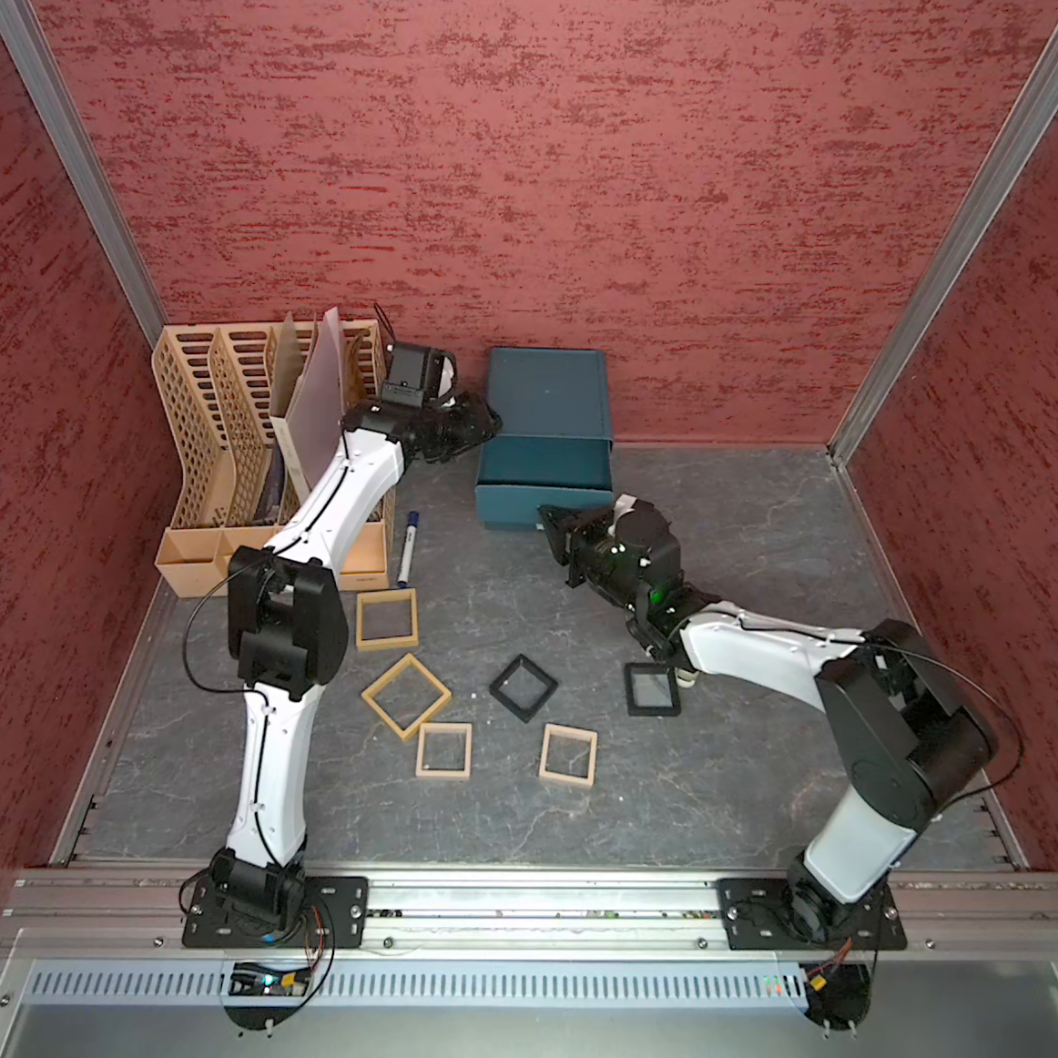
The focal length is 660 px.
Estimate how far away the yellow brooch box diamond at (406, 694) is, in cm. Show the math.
Edge pixels: (382, 717), (429, 670)
True span ≈ 8.9 cm
Apparent span = √((429 - 382)² + (717 - 670)²) = 66 px
Depth = focal length × true span / apparent span = 660 × 8.9 / 66 = 89.0 cm
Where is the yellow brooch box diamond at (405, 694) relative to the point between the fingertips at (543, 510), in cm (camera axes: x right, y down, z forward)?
-19.1, 26.0, 4.2
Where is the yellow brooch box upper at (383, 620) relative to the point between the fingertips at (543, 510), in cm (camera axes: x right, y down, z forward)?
-23.5, 16.9, 11.8
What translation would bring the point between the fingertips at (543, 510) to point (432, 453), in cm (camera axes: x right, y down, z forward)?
-14.9, -7.7, 0.7
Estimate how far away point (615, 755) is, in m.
0.875
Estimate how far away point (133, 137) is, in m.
0.853
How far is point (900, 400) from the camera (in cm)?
110.9
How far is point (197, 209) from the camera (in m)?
0.926
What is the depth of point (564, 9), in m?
0.736
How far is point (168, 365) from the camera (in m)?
1.024
